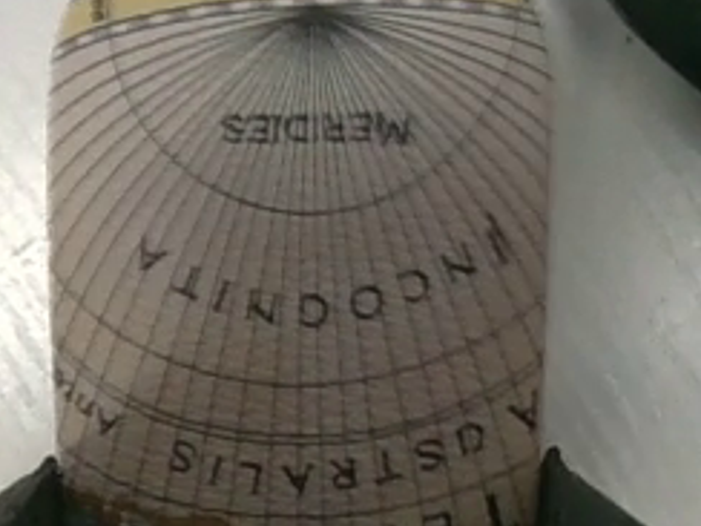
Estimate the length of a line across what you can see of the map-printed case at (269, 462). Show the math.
True size ≈ 5.9 cm
Endpoints: (58, 462), (538, 462)
Apparent size = 538 - 58 = 480 px
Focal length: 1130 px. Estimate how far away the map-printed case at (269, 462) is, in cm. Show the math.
Depth = focal length · true size / apparent size = 1130 · 5.9 / 480 = 13.9 cm
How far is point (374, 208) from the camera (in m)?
0.127
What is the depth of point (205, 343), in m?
0.129
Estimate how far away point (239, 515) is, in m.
0.132
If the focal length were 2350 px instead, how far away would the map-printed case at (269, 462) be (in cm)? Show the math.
Depth = focal length · true size / apparent size = 2350 · 5.9 / 480 = 28.9 cm
